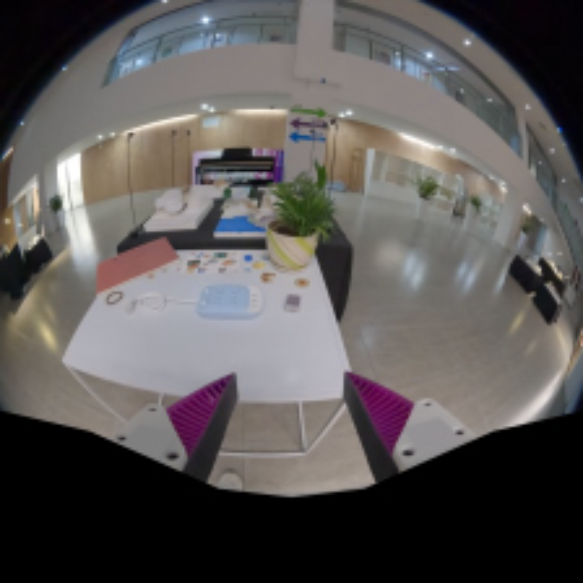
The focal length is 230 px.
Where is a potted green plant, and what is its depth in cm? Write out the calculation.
Position in the image: (305, 209)
Edges: (278, 212), (332, 221)
Apparent size = sqrt((332 - 278)^2 + (221 - 212)^2) = 55 px
Physical size: about 17.2 cm
Distance = focal length * physical size / apparent size = 230 * 17.2 / 55 = 71.9 cm
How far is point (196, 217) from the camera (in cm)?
111.9
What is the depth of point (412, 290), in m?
2.30
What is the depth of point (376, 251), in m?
2.99
